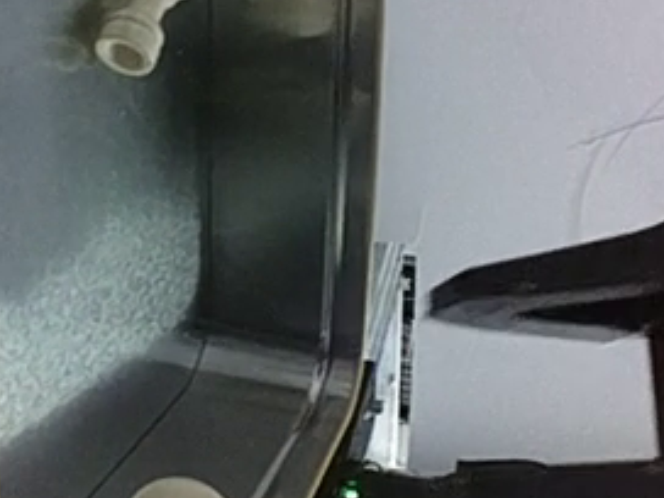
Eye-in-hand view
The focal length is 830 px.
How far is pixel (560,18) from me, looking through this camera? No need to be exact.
17 inches
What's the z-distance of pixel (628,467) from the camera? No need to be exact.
5 inches
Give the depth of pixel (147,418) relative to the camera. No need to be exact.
9 inches
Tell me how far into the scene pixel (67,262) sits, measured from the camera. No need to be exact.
7 inches
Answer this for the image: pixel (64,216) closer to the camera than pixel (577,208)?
yes
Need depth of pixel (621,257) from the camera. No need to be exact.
5 inches
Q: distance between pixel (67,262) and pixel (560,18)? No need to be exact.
13 inches
